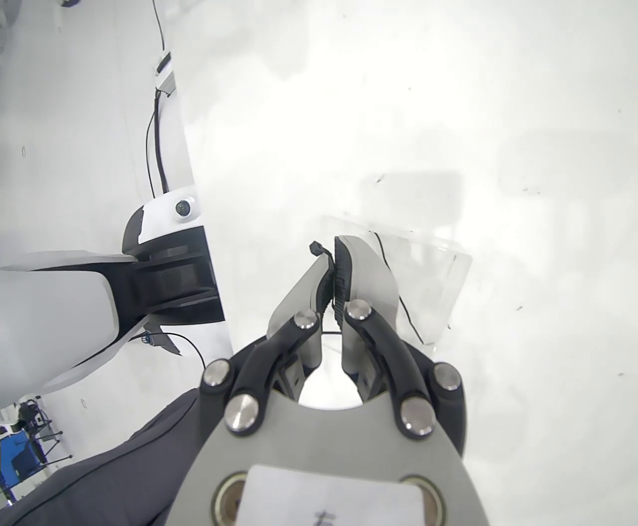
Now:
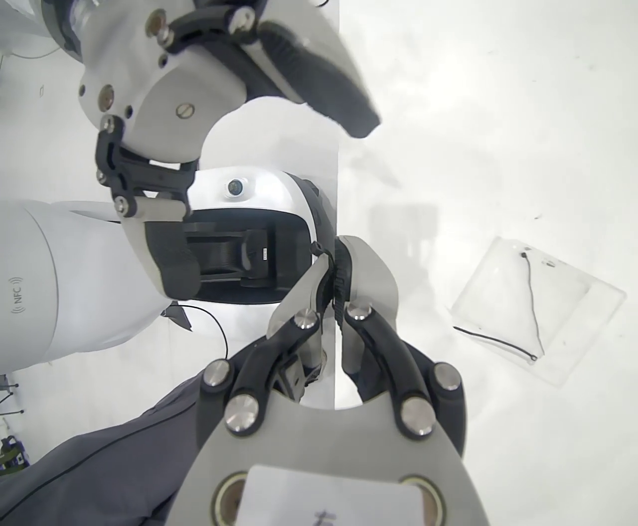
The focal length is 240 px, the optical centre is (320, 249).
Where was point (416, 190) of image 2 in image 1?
[257, 180]
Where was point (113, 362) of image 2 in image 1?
[135, 396]
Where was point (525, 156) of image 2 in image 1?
[347, 112]
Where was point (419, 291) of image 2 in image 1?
[285, 289]
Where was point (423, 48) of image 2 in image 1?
[233, 27]
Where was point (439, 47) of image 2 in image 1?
[247, 20]
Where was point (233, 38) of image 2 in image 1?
moved
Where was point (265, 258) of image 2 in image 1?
hidden
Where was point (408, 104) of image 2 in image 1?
[232, 90]
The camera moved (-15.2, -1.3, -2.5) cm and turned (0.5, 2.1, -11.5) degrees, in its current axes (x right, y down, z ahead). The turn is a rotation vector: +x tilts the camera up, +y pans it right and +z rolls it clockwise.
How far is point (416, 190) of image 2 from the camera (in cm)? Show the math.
In image 1: (257, 180)
Lens distortion: small
Without the rotation = (257, 180) rotated by (-0.5, -2.1, 11.5) degrees = (263, 170)
Parallax in x = 263 - 416 = -153 px
Pixels from centre = 263 - 320 = -57 px
Depth = (focal length · move right - pixels from centre · move ahead) / parallax = (240 · (-15.2) - (-57) · (-2.5)) / (-153) = (-3648 - 142.5) / (-153) = -3790.5 / (-153) = 24.8 cm
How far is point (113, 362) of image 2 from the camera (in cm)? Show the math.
In image 1: (135, 396)
Lens distortion: too large to triangulate
Depth by eye ≈ 192.0 cm
